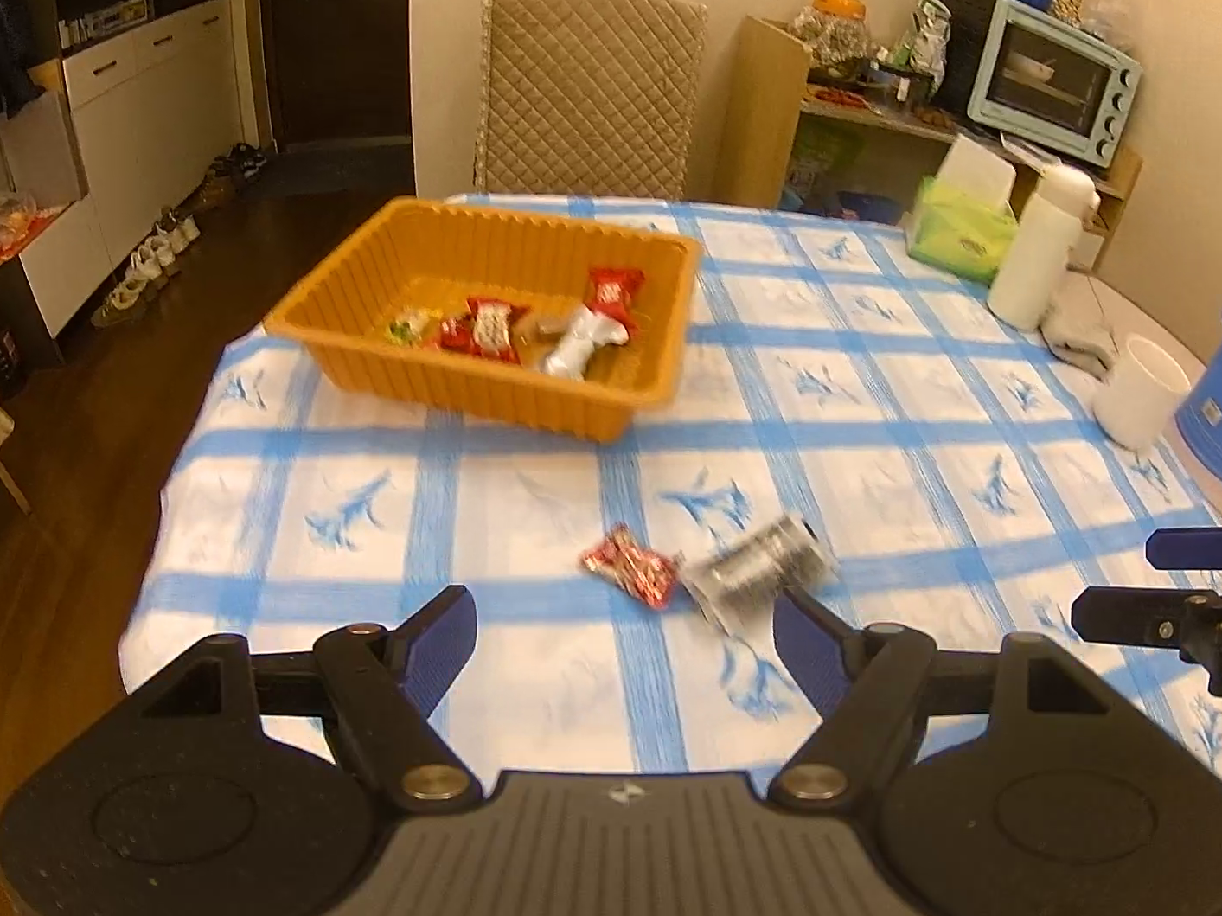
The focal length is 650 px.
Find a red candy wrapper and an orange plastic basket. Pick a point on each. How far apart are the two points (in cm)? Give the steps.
Red candy wrapper: at (620, 558), depth ~ 34.6 cm
Orange plastic basket: at (418, 253), depth ~ 53.2 cm
Difference across the image ~ 29.0 cm
Depth difference = 53.2 - 34.6 = 18.6 cm
Distance = sqrt(difference across the image**2 + depth difference**2) = sqrt(29.0**2 + 18.6**2) = 34.5 cm
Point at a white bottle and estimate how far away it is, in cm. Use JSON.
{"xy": [1038, 258], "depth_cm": 55.1}
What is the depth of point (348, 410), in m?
0.420
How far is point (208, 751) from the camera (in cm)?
5.5
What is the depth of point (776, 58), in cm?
104.0
